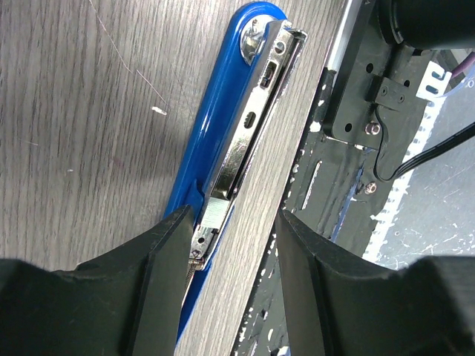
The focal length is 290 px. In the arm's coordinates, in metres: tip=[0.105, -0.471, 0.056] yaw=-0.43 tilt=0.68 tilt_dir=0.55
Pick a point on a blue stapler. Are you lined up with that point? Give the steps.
Blue stapler: pixel (261, 48)
Going straight down, the gripper lands at: (229, 208)
Error right in the picture ≈ 0.022 m
Error up in the picture ≈ 0.079 m
Picture right, in the arm's axes = (cos(yaw), sin(yaw)) = (cos(-0.43), sin(-0.43)) = (0.909, -0.417)
Picture up, in the arm's axes = (-sin(yaw), cos(yaw)) = (0.417, 0.909)
Move = error right × picture right + error up × picture up = 0.022 × (0.909, -0.417) + 0.079 × (0.417, 0.909) = (0.053, 0.063) m
New position = tip + move = (0.105, -0.471) + (0.053, 0.063) = (0.158, -0.408) m
Distance to move = √(0.053² + 0.063²) = 0.082 m
Lined up (within 0.02 m)? 0.082 ≥ 0.02, so no
